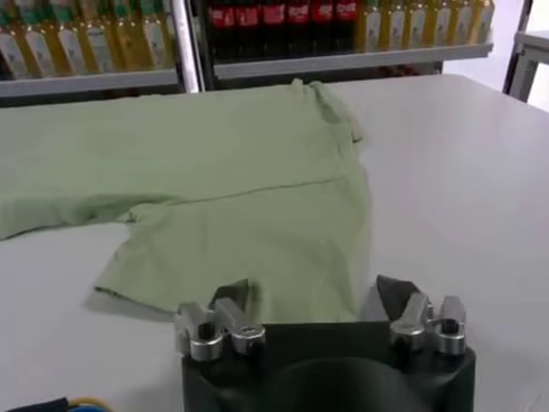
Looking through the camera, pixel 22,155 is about 17.2 inches away.
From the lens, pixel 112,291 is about 8.9 inches away.
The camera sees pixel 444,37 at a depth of 44.1 inches.
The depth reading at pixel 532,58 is 37.3 inches.
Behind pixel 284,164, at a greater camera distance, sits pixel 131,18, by 26.3 inches.
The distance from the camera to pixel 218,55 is 42.9 inches.
